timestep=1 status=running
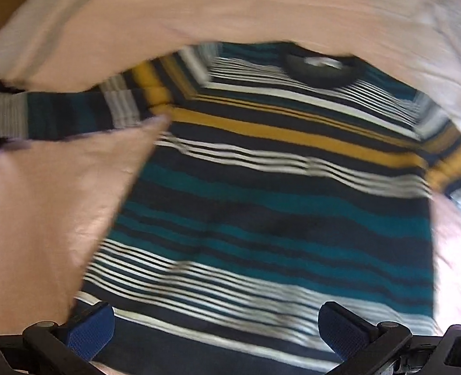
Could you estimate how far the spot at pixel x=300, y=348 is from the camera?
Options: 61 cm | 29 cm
29 cm
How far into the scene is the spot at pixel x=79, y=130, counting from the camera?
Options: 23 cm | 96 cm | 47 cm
47 cm
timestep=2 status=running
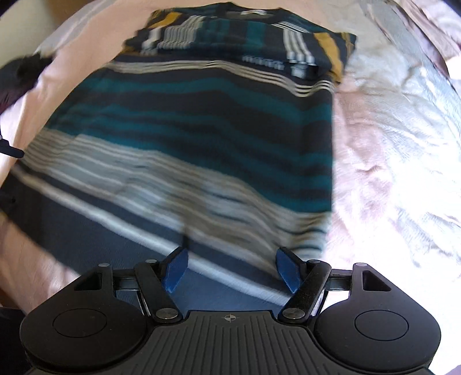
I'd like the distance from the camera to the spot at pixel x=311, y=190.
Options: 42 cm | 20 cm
20 cm
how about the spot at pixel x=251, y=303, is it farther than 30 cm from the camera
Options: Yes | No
No
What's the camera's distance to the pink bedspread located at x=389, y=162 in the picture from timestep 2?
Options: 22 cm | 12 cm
22 cm
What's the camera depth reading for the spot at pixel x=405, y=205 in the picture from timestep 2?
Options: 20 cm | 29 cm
20 cm
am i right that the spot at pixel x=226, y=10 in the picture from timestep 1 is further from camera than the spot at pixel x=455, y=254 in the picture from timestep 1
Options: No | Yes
Yes
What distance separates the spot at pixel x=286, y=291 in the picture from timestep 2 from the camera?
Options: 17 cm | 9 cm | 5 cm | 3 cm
17 cm
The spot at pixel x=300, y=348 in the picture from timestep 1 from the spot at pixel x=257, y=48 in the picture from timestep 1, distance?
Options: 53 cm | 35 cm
53 cm
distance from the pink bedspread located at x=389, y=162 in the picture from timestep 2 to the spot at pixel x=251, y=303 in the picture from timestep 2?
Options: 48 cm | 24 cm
24 cm
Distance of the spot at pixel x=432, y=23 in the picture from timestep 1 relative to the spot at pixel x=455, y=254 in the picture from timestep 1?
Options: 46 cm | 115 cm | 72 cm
72 cm
